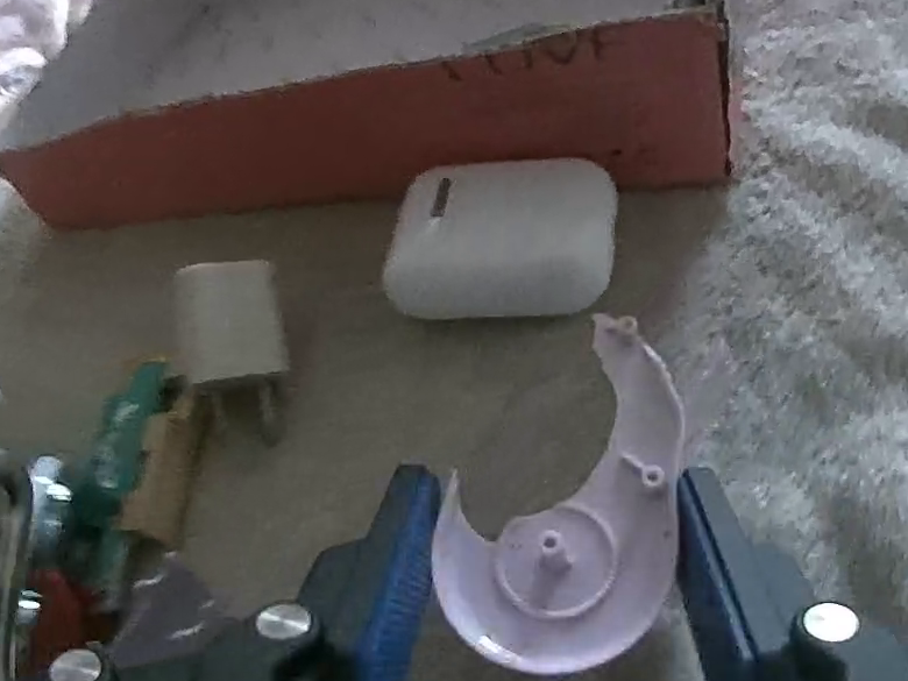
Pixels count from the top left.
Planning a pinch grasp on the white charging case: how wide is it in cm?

Approx. 5.4 cm.

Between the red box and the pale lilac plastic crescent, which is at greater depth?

The red box.

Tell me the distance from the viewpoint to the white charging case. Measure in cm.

Approx. 16.0 cm.

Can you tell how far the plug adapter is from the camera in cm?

Approx. 15.9 cm.

